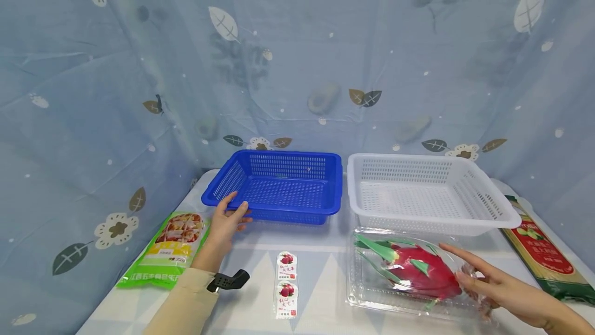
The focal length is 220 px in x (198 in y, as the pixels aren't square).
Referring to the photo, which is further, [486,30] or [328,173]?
[328,173]

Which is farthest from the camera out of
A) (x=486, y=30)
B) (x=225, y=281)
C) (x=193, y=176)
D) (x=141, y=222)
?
(x=193, y=176)

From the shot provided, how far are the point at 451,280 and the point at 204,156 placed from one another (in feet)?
2.552

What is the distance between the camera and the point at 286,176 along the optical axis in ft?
2.470

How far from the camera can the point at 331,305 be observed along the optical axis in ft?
1.409

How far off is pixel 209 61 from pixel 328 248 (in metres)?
0.603

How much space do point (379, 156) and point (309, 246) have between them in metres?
0.370

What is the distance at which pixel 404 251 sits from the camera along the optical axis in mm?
424

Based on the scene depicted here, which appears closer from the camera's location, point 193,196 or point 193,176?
point 193,196

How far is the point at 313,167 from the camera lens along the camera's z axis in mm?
720

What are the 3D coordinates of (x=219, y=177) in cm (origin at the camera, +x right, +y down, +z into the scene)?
(-22.5, 3.0, 61.5)

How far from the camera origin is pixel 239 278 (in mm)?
408

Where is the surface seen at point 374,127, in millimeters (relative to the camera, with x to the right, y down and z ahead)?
(218, -131, 637)

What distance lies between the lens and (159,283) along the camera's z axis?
0.467 metres

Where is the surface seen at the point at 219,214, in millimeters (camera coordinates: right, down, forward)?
(-176, 113, 482)

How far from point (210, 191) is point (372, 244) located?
1.348ft

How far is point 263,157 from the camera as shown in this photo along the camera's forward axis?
2.414ft

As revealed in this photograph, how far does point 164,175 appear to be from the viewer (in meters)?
0.626

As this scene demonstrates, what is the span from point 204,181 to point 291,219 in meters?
0.388

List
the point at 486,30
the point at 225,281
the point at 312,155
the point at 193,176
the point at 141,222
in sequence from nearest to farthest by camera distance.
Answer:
the point at 225,281
the point at 486,30
the point at 141,222
the point at 312,155
the point at 193,176

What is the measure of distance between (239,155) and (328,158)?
0.282m

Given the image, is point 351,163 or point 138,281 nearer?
point 138,281

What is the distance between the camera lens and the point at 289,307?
1.398ft
